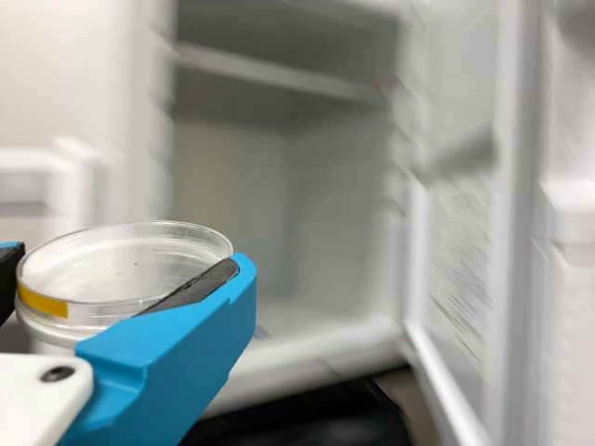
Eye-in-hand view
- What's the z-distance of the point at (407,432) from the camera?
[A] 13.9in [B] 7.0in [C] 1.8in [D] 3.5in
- A
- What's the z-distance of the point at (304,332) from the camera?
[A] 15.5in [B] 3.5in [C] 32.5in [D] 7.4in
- A
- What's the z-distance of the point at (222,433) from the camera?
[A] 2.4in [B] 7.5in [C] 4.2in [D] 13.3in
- D
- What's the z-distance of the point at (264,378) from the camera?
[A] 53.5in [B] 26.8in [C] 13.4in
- C
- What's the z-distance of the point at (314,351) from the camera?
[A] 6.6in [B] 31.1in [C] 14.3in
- C
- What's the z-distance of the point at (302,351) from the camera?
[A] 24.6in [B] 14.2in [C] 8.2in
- B
